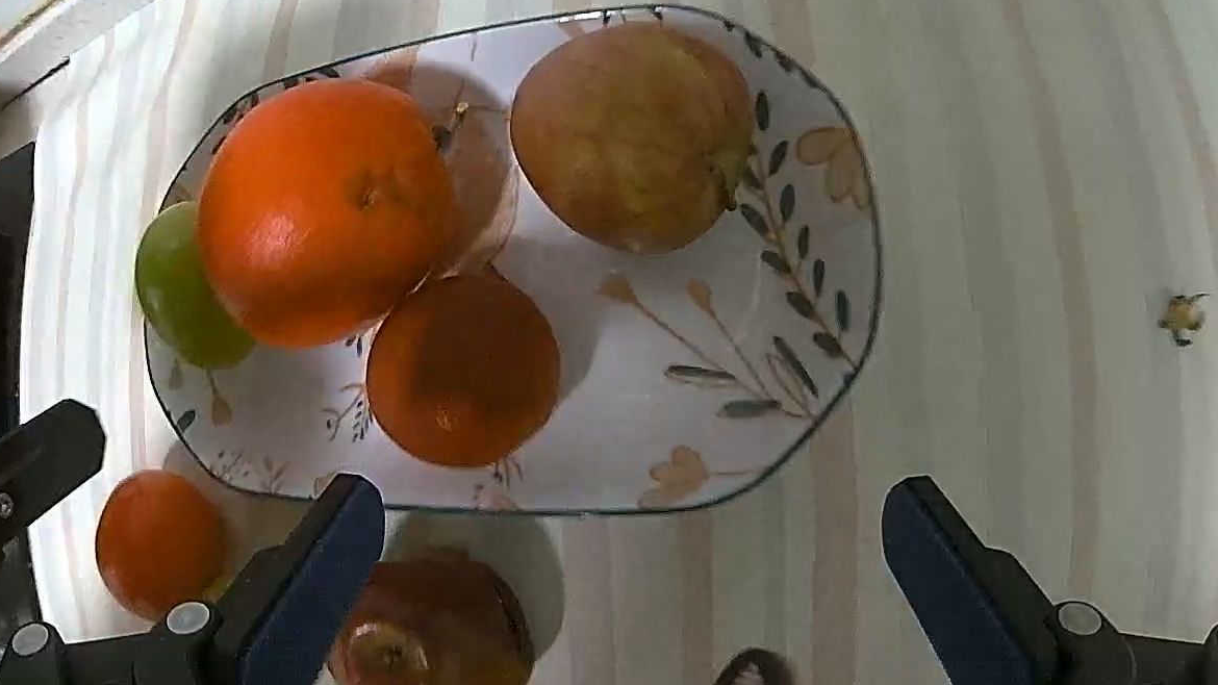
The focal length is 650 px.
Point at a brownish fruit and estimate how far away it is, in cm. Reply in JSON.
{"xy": [632, 119], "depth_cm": 15.1}
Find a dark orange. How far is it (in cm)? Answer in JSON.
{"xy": [325, 212], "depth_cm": 15.5}
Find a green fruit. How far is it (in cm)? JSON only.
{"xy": [180, 306], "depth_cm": 18.0}
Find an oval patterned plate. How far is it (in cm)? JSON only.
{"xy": [707, 358], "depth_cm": 19.7}
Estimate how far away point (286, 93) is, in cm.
15.8
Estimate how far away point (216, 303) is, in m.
0.184
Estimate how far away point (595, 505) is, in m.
0.178
